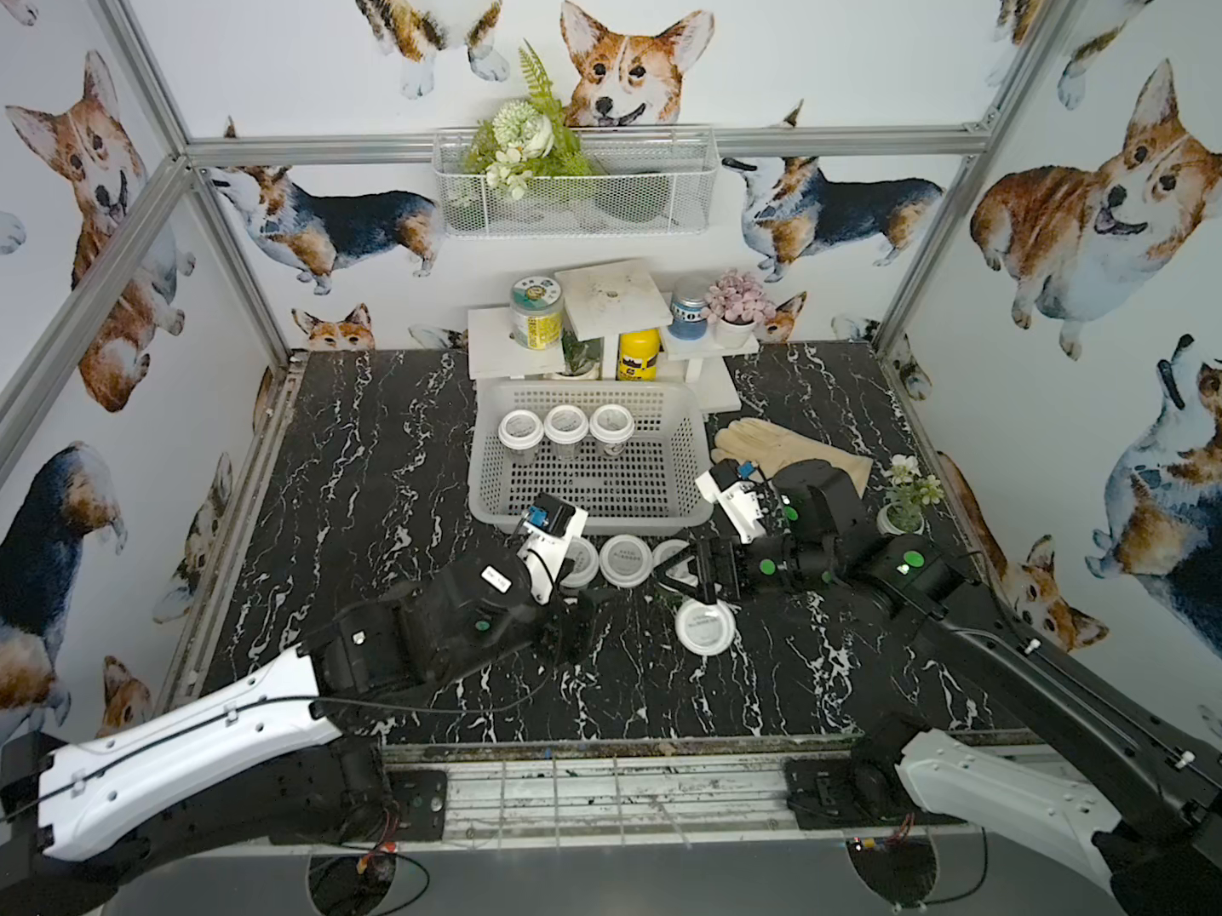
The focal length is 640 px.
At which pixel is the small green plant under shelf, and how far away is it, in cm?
(581, 356), 112.1 cm
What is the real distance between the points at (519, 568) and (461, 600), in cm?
5.9
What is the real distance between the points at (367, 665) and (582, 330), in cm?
59.4
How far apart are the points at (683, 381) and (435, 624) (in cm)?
78.8
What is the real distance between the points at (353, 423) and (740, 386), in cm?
70.8
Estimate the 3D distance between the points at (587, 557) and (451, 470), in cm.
30.2
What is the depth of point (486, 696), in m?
0.83
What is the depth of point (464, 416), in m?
1.15
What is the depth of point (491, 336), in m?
1.03
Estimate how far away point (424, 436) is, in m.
1.11
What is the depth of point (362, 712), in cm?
46.2
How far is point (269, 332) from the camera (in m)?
1.19
